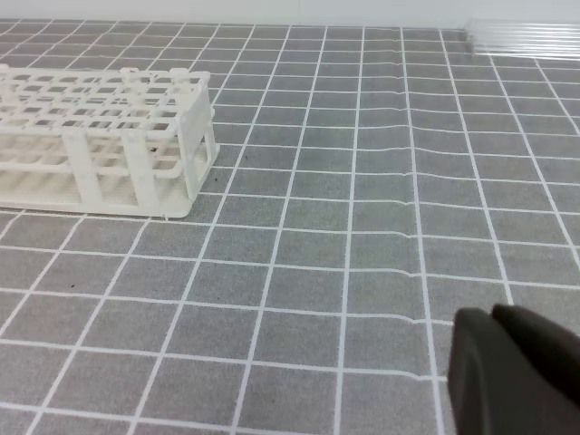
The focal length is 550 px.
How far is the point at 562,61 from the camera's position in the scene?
60.3 centimetres

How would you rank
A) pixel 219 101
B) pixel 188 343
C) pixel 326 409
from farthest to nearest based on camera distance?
pixel 219 101 → pixel 188 343 → pixel 326 409

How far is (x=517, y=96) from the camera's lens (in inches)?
21.02

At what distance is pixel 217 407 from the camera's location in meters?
0.26

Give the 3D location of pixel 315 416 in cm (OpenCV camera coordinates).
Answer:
(1.7, 8.5, 25.8)

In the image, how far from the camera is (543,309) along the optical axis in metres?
0.31

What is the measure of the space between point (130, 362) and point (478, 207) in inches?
10.01

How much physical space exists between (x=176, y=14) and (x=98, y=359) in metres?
0.59

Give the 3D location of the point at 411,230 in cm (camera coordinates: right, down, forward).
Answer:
(8.8, -0.2, 36.9)

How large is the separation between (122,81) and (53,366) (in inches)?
9.32

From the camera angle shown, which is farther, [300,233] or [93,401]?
[300,233]

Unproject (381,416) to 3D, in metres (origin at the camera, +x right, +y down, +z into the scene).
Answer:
(0.047, 0.085, 0.257)

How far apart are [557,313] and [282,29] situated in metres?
0.54

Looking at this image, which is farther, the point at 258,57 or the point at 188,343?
the point at 258,57

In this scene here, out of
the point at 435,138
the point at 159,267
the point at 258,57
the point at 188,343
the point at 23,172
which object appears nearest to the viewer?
the point at 188,343

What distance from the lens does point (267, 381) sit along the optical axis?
0.27m

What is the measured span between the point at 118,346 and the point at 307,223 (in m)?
0.15

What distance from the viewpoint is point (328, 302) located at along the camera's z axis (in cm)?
31.7

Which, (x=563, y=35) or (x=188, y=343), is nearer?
(x=188, y=343)

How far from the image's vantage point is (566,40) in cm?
64.1

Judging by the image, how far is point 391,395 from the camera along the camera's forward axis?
0.873 feet

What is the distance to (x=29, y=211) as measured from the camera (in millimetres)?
399

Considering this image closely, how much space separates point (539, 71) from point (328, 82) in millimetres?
222
